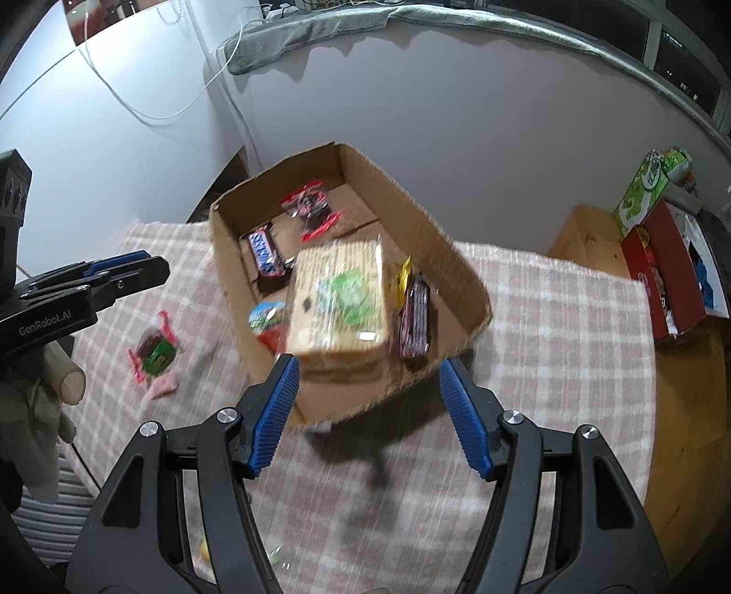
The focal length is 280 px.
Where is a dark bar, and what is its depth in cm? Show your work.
Position in the image: (415, 320)
Opposite edges: (400, 321), (430, 321)
Size in the image = 430 - 400 = 30 px
True size ≈ 2.2 cm
Depth = focal length * true size / size in the image = 280 * 2.2 / 30 = 20.5 cm
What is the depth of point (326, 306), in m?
0.215
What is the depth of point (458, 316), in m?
0.230
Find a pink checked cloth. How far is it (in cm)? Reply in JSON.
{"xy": [548, 329], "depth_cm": 22.2}
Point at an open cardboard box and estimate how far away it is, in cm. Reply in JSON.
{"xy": [411, 214], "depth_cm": 23.8}
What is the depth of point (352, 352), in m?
0.196
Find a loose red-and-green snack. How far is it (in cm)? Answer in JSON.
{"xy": [155, 354], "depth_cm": 23.4}
